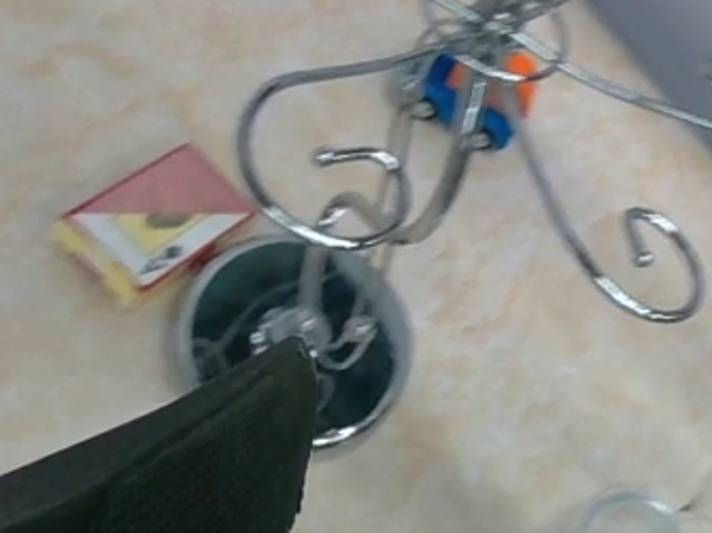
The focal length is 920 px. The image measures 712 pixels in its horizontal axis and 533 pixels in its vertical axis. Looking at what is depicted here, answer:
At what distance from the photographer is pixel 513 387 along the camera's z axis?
24.87 inches

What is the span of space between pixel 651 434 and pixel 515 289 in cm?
14.5

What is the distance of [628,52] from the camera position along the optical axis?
0.818 m

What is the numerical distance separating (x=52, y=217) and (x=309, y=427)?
0.485 meters

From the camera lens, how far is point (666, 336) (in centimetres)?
68.4

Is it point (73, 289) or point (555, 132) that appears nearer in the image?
point (73, 289)

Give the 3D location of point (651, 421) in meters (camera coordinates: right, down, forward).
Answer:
(0.214, 0.115, 0.647)

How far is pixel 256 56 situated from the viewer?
2.293 feet

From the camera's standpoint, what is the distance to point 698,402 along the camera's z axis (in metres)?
0.666

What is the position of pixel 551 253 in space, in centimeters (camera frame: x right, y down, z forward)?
(14.9, -0.9, 69.0)

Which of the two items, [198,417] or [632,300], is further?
[632,300]

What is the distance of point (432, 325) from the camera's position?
2.091 feet

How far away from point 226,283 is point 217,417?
0.478 m

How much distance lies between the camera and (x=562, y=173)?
72.9cm

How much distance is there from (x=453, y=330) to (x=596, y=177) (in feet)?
0.658

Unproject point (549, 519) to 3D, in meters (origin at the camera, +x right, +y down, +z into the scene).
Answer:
(0.126, 0.166, 0.595)

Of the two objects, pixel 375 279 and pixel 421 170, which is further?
pixel 421 170

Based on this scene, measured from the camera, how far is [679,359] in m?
0.677

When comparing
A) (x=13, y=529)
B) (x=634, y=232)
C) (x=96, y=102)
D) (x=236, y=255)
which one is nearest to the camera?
(x=13, y=529)

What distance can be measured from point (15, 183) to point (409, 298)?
0.247m

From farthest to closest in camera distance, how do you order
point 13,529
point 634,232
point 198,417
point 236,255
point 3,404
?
point 634,232 → point 236,255 → point 3,404 → point 198,417 → point 13,529

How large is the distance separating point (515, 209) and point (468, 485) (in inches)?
8.61

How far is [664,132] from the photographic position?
783 millimetres
